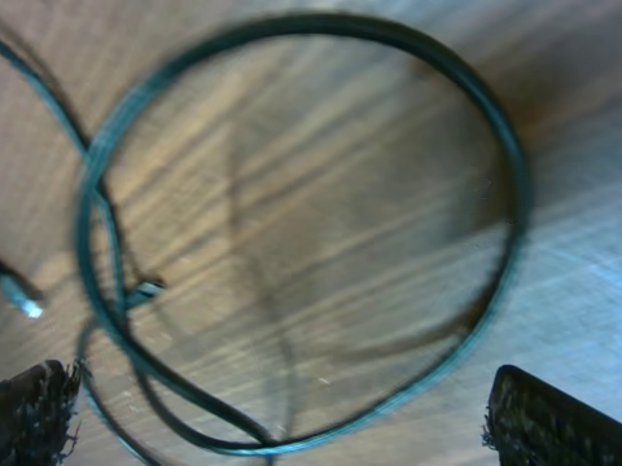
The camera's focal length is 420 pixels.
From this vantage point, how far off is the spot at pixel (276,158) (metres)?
0.140 m
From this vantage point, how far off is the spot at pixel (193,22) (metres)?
0.131 m
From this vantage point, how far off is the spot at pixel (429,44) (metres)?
0.111 m
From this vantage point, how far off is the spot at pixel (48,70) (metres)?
0.159 m
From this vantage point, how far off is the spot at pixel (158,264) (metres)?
0.181 m
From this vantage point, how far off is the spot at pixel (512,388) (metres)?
0.090 m
